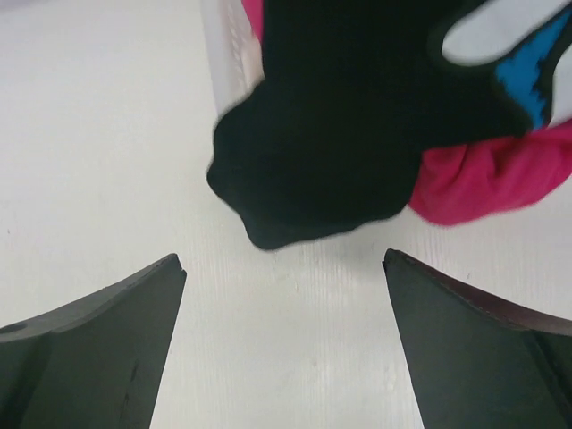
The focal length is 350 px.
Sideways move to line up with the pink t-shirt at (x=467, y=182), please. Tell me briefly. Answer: Looks like 0.101 m right.
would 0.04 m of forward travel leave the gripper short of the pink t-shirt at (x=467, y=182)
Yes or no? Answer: Yes
